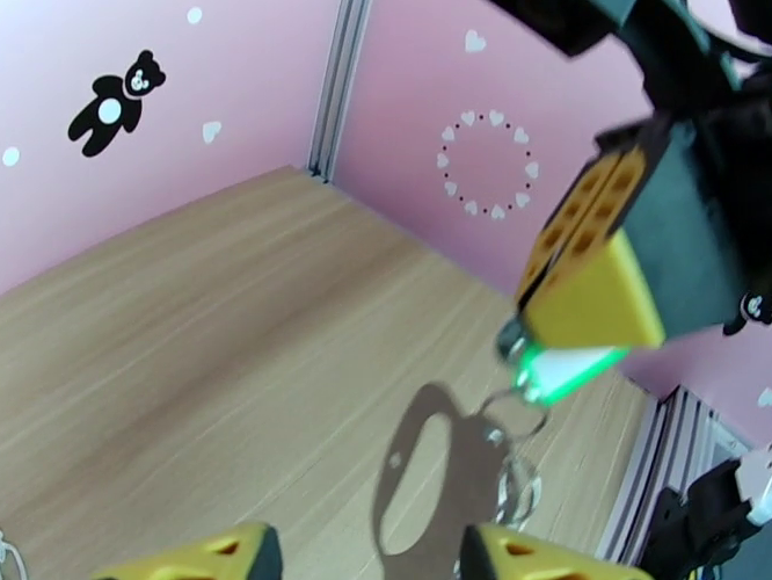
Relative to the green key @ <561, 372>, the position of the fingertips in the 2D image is lower.
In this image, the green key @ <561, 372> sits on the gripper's right.
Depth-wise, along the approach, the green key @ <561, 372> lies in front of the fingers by 5.9 cm.
